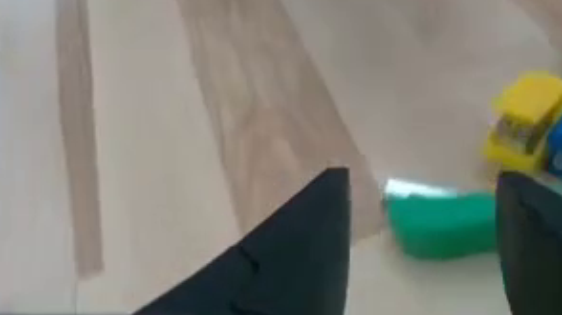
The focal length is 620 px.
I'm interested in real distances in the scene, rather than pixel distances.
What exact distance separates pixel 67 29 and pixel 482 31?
0.647ft

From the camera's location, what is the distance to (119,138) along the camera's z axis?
0.822 ft

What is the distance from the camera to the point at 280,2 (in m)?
0.287

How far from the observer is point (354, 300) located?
0.590ft

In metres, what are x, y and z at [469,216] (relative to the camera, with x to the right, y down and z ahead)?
(0.052, 0.016, 0.168)

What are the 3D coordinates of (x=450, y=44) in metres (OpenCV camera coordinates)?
(0.067, -0.044, 0.239)

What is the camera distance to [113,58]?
0.288 meters

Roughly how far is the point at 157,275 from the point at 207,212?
0.025 m

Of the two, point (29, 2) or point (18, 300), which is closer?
point (18, 300)

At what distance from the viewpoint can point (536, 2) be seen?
0.797 ft

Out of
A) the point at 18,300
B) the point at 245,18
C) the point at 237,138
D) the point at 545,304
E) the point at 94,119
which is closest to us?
the point at 545,304

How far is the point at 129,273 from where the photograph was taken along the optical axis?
0.679 ft

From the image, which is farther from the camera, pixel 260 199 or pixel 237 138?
pixel 237 138

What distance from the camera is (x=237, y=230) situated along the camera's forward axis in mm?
207

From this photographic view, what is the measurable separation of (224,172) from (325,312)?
14.3 centimetres

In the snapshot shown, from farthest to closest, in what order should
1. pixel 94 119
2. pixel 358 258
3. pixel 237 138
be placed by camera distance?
pixel 94 119, pixel 237 138, pixel 358 258

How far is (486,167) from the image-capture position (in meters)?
0.197

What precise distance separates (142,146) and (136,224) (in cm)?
3.6

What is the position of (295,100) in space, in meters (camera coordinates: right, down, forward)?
(0.006, -0.022, 0.240)

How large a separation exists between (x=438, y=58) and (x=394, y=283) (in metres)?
0.097

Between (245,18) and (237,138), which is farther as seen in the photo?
(245,18)

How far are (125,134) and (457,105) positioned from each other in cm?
12.7

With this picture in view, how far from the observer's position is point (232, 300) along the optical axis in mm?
67
